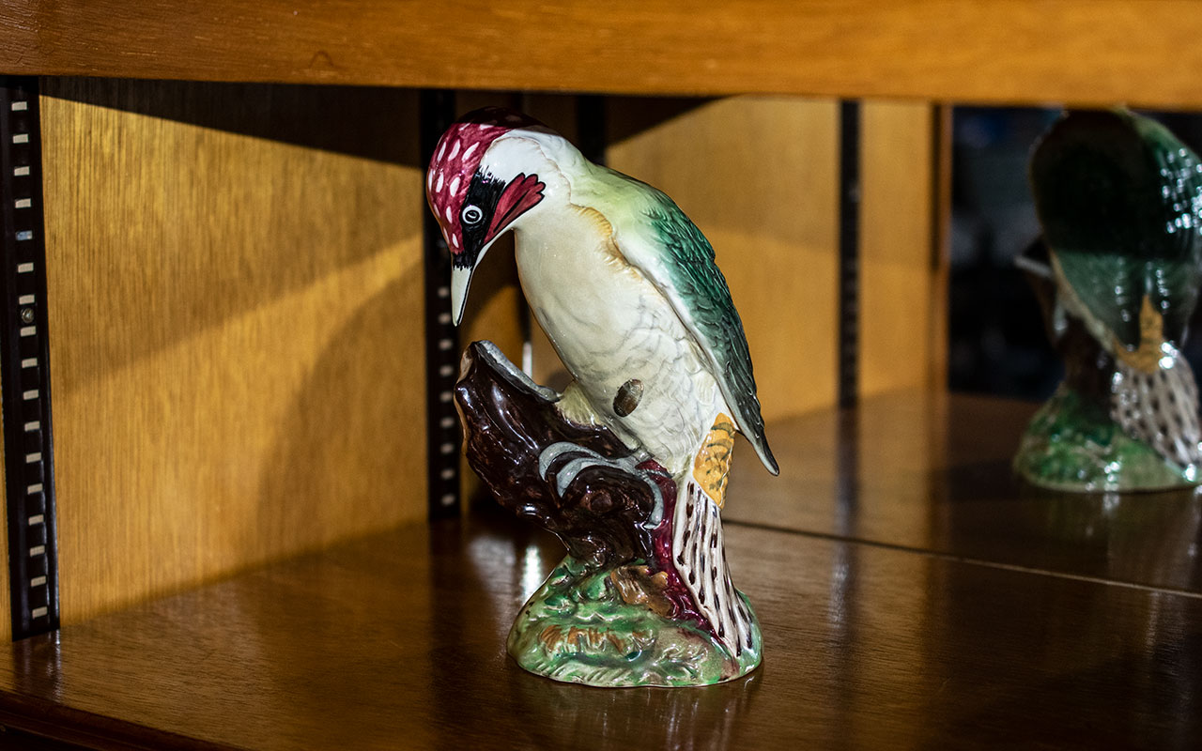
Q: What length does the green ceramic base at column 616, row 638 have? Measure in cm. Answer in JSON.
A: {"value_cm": 9}
